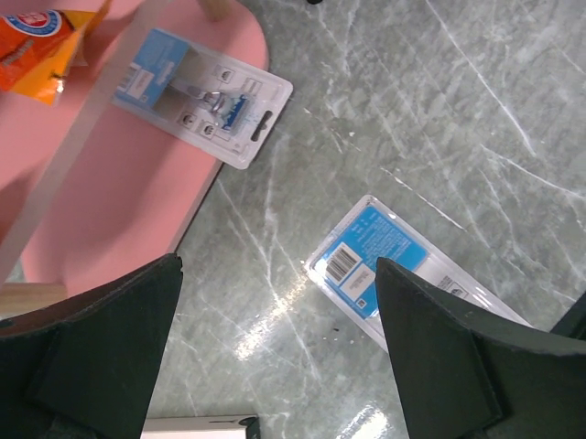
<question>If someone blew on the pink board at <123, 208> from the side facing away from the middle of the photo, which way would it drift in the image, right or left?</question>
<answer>right</answer>
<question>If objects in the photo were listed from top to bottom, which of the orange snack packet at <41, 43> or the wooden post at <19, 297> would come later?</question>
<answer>the wooden post</answer>
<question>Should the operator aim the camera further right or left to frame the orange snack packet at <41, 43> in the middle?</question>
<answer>left</answer>
